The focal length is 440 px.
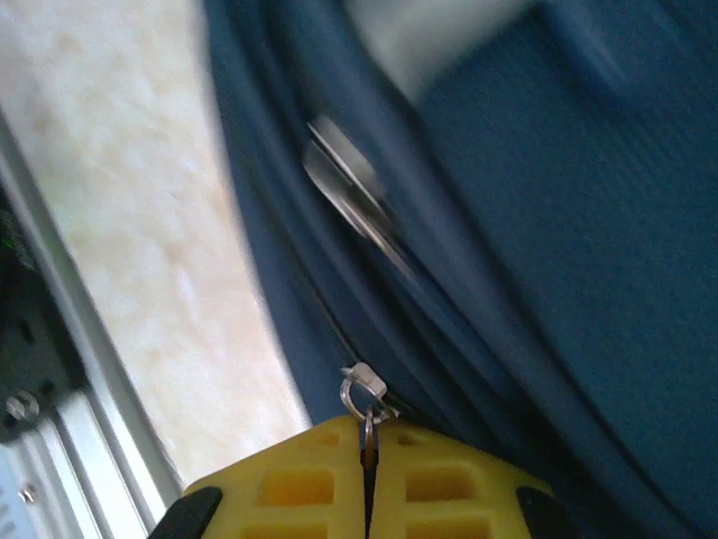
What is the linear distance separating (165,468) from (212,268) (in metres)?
0.103

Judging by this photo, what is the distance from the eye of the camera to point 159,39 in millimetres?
232

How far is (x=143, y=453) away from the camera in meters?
0.223

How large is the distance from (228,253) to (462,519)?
0.176m

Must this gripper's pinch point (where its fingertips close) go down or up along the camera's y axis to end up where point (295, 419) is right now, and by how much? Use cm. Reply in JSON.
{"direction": "down", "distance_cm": 2.9}

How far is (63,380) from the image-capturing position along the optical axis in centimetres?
23.5

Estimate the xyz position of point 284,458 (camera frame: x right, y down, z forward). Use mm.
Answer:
(-12, 30, 73)

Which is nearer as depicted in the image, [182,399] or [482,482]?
[482,482]

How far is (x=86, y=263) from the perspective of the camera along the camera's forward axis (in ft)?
0.797

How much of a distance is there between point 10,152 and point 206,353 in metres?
0.191

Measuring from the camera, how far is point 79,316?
24.4 centimetres

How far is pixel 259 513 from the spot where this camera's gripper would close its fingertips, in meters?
0.038

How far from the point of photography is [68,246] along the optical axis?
24.9cm

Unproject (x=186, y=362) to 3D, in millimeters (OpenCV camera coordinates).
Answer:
(-85, 43, 216)

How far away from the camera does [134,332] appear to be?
0.751ft

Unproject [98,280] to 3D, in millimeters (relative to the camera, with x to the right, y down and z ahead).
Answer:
(-143, 3, 240)

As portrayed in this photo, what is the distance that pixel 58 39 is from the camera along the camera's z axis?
0.259 metres

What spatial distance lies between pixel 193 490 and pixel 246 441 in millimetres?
149

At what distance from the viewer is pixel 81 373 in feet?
0.785

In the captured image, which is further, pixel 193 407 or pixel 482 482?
pixel 193 407

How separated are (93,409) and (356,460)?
223 millimetres

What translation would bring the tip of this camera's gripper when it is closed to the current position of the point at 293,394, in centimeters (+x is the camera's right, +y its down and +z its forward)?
(-3.0, 1.8, 10.1)

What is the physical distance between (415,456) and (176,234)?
187 millimetres

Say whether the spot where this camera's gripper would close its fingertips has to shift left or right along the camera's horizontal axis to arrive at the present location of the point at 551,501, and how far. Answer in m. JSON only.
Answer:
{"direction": "right", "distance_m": 0.026}

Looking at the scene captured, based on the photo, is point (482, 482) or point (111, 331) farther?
point (111, 331)
